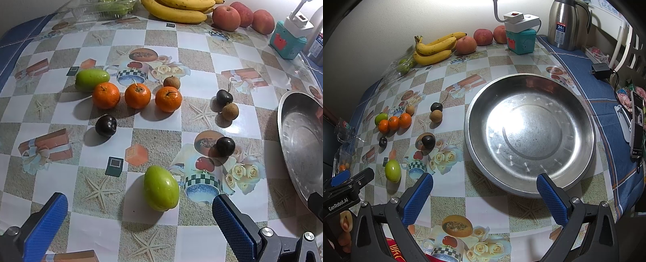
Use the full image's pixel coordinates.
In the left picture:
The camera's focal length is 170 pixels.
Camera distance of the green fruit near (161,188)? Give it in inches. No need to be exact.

7

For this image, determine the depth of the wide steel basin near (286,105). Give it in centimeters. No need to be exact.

26

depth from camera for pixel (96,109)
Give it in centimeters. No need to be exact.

25

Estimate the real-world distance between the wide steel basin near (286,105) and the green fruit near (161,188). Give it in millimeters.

269

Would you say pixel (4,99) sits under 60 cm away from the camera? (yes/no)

Yes

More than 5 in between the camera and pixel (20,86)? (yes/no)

Yes

